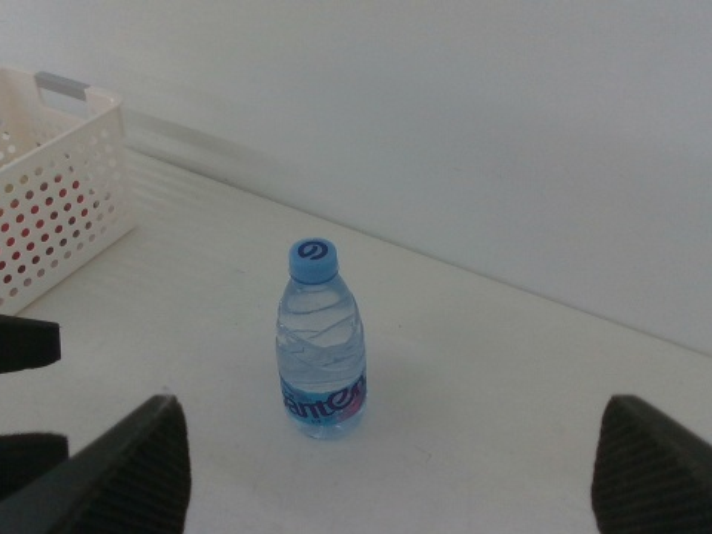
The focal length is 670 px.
Between point x=427, y=192 and point x=193, y=198, the object deeper in the scene is point x=193, y=198.
Point x=246, y=288 has a depth from the camera of 64.9 cm.
The straight-line distance between point x=193, y=198 and point x=324, y=386 is 37.2 cm.
Point x=384, y=481 has a depth from the camera of 49.6 cm.
